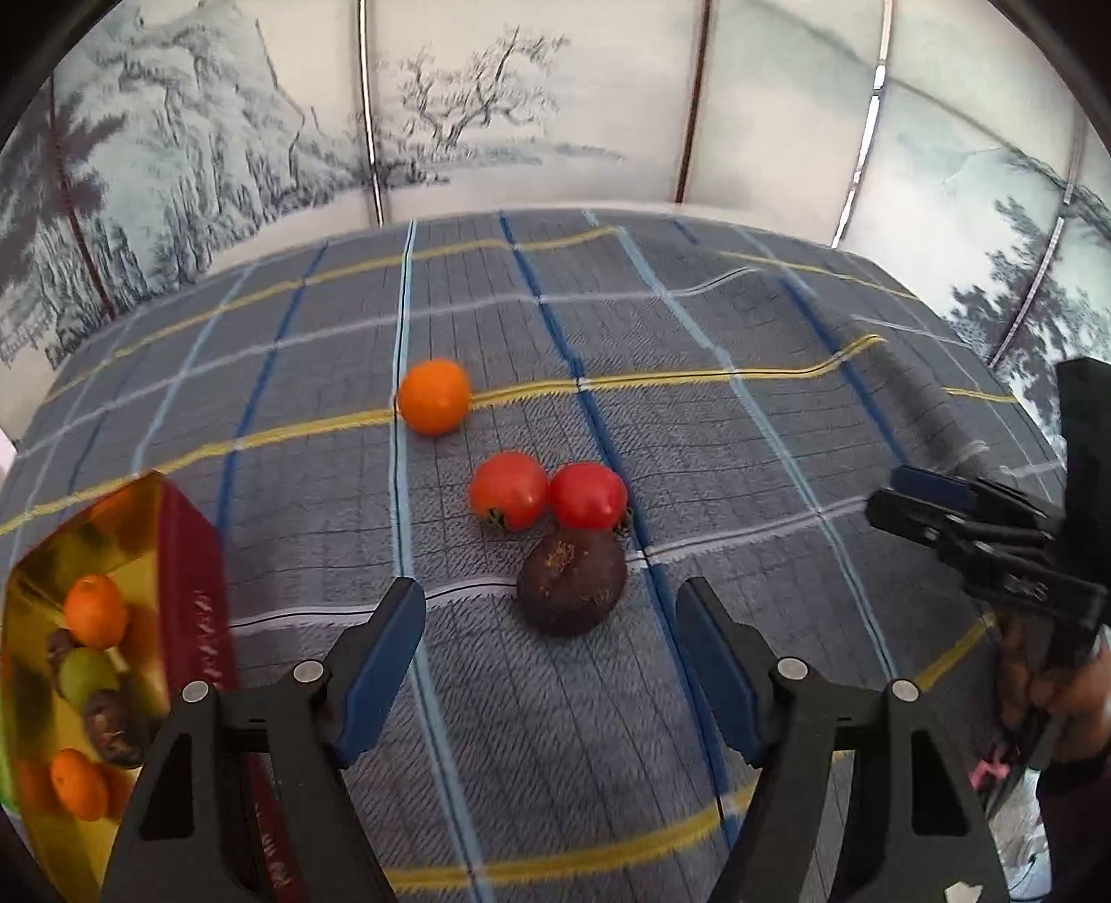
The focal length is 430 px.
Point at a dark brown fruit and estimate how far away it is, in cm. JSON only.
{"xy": [573, 578], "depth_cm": 14.1}
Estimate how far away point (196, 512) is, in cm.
15.2
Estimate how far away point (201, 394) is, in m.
0.232
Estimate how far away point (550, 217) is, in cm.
41.9
